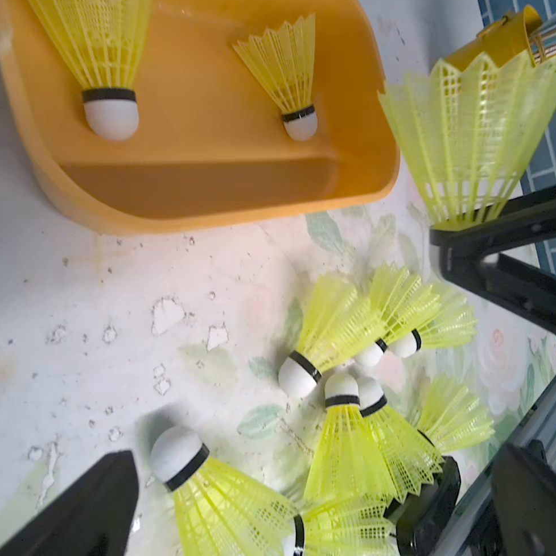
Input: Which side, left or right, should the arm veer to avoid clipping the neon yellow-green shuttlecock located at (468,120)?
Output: left
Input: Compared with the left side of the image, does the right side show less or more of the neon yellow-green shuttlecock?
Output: more
